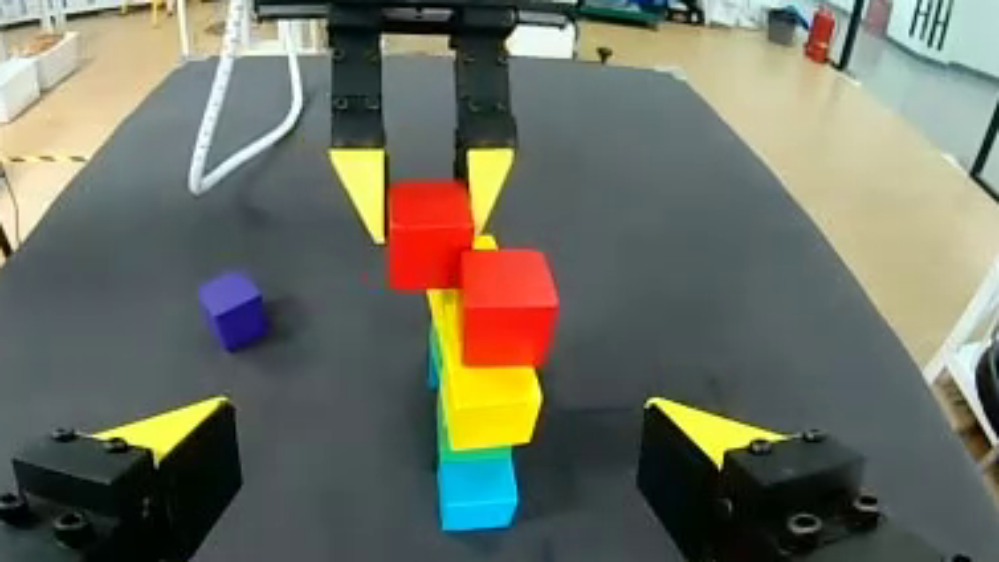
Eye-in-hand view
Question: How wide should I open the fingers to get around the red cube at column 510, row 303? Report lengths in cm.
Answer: 3.1 cm

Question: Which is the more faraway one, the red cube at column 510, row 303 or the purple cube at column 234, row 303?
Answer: The purple cube

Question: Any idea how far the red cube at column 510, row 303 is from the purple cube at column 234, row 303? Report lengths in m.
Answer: 0.180 m

